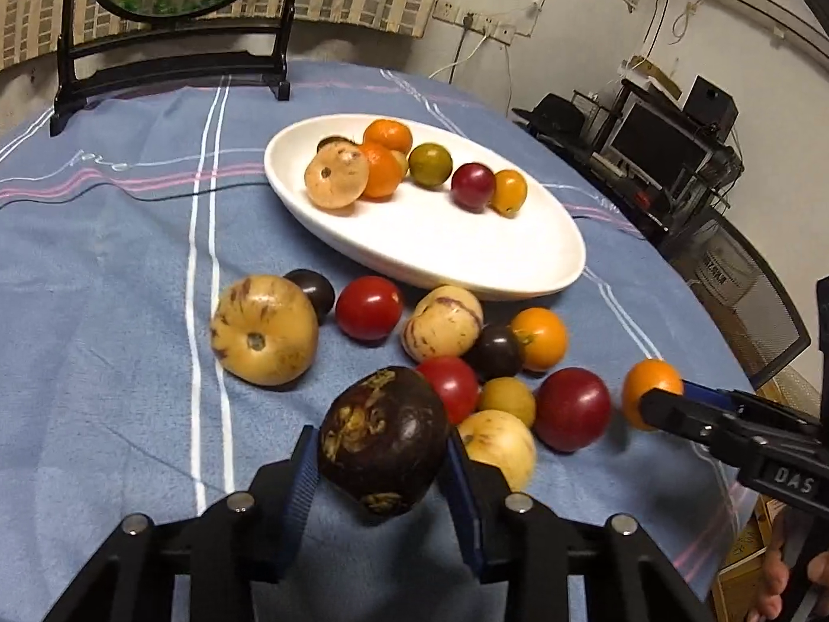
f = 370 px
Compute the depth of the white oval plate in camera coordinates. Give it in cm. The depth of the white oval plate is 24 cm.
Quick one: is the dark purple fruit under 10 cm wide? yes
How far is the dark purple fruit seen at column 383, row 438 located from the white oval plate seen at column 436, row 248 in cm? distance from the dark purple fruit to the white oval plate is roughly 17 cm
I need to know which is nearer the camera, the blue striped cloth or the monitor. Between the blue striped cloth and the monitor, the one closer to the camera is the blue striped cloth.
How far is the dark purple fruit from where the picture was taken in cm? The camera is separated from the dark purple fruit by 10 cm.
